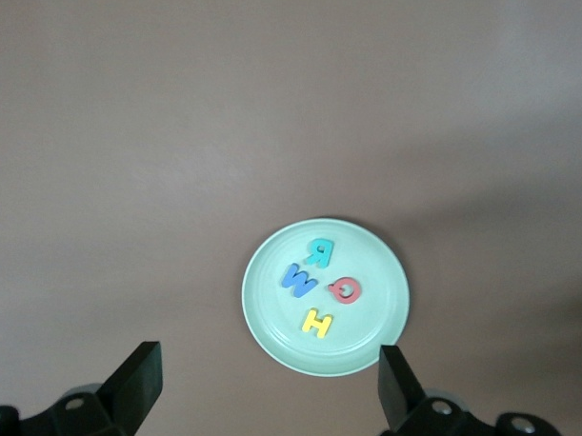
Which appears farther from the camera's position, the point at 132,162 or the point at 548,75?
the point at 132,162

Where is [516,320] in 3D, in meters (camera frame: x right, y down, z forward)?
(0.275, 0.125, 0.442)

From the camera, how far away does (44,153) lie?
48.4 cm

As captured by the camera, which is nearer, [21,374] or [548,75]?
[548,75]

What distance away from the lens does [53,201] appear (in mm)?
493

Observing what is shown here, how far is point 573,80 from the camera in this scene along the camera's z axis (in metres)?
0.394

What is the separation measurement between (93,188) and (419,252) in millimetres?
423

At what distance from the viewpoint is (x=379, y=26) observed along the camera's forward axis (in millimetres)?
410

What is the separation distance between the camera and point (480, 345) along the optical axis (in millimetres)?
452

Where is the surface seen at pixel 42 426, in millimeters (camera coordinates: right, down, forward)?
(-68, 58, 100)

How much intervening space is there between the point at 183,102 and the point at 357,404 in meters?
0.449

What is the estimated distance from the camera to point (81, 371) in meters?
0.531

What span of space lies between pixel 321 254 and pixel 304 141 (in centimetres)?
13.7

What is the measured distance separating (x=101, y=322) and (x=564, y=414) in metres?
0.620

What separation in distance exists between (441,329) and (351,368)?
0.123m

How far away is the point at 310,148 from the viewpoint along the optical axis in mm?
441

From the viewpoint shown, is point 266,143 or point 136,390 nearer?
point 136,390

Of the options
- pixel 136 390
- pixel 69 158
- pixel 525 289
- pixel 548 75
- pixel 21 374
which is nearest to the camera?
pixel 136 390

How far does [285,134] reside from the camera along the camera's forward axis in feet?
1.449

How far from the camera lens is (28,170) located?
1.609 feet

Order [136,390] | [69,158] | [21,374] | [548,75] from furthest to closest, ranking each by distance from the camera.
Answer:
1. [21,374]
2. [69,158]
3. [548,75]
4. [136,390]

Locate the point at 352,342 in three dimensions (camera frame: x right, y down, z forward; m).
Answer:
(0.078, 0.157, 0.462)

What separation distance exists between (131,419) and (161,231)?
38.0cm
